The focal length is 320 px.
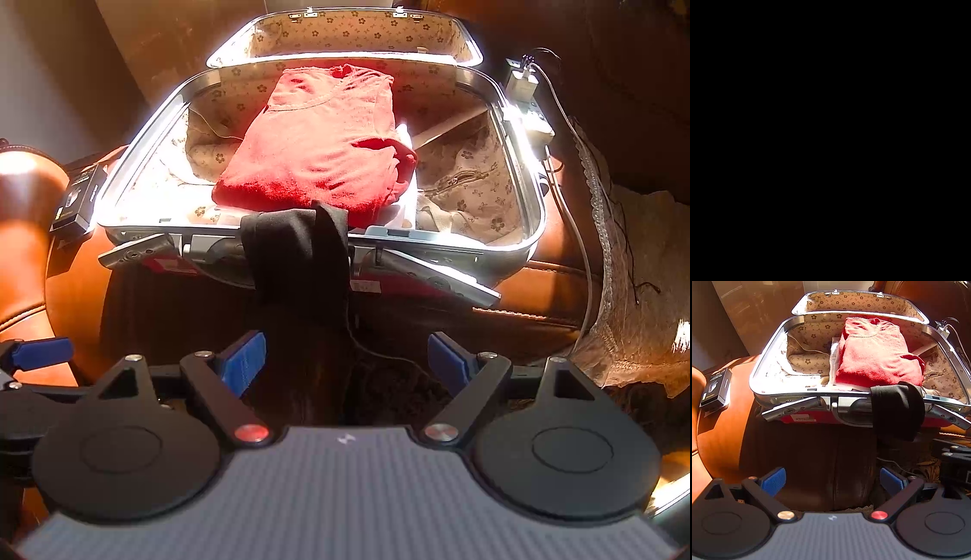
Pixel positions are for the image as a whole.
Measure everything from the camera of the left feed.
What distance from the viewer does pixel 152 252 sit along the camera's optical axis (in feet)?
0.910

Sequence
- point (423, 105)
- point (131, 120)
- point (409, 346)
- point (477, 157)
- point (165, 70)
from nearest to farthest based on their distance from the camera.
point (477, 157) < point (423, 105) < point (409, 346) < point (165, 70) < point (131, 120)

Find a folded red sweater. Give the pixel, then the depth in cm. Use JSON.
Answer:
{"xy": [319, 143], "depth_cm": 31.2}

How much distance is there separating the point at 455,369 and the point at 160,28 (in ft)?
3.900

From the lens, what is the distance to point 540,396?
0.212ft

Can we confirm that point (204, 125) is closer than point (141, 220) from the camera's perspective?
No

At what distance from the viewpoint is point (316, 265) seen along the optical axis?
0.242 metres

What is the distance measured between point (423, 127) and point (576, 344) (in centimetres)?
39.9

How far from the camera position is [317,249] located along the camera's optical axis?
0.240 meters

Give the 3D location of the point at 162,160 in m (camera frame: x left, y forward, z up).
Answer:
(0.280, 0.412, 0.162)

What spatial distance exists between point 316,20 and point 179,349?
2.555 ft

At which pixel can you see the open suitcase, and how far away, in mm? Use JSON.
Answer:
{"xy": [524, 225], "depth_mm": 282}

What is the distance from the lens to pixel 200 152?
472 mm

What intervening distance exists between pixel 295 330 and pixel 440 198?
0.257 m

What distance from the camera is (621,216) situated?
479mm

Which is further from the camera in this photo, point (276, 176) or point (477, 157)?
point (477, 157)

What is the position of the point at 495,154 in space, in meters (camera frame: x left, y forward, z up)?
(-0.193, 0.369, 0.145)

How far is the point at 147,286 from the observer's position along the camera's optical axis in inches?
16.42

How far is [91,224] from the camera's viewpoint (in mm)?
460
